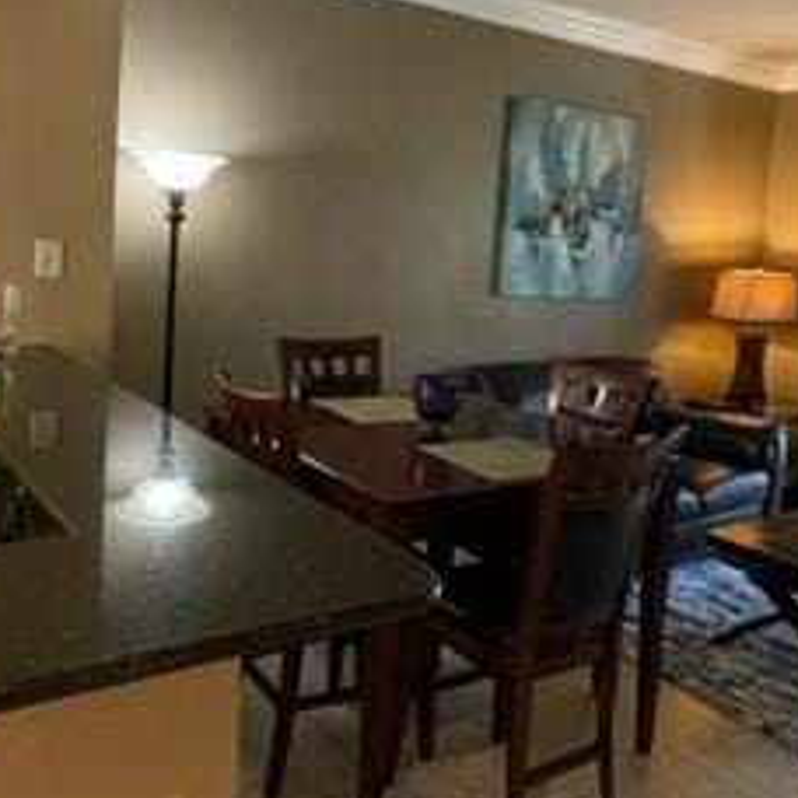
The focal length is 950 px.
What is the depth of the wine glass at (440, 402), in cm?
296.1
